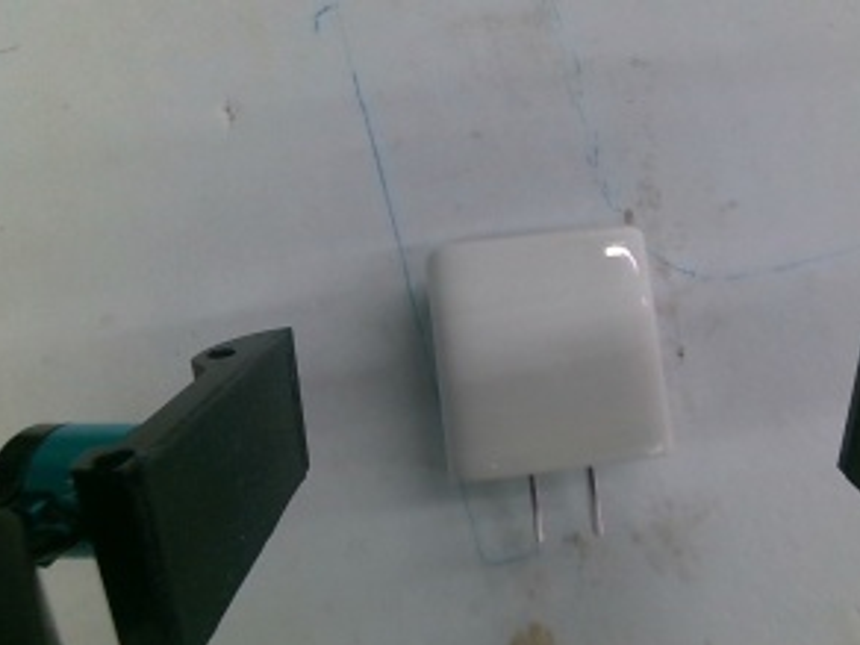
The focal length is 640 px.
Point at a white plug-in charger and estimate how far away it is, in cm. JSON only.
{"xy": [540, 298], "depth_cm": 13.2}
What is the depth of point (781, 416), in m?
0.158
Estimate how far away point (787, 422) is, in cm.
15.8
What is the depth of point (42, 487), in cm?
7.2
